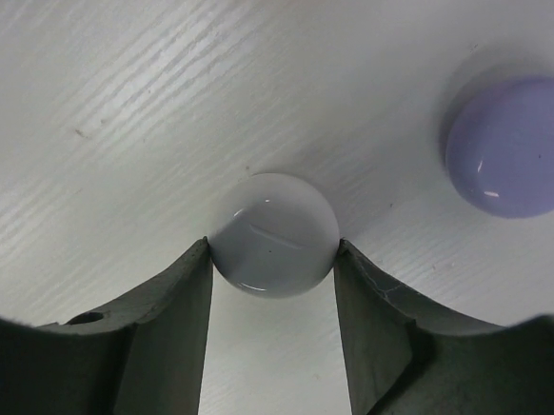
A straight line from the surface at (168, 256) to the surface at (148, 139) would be five centimetres long.
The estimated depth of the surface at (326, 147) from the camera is fourteen centimetres.
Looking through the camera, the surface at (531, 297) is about sixteen centimetres away.
